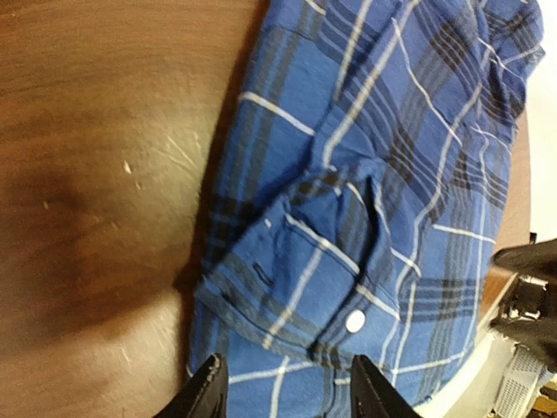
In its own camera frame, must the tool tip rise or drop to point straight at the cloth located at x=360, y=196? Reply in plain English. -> Up.
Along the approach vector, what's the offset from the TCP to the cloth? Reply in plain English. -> Estimated 8 cm.
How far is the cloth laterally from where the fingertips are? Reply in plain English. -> Just about 4 cm right.
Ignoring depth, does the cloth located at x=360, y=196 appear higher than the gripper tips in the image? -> Yes.
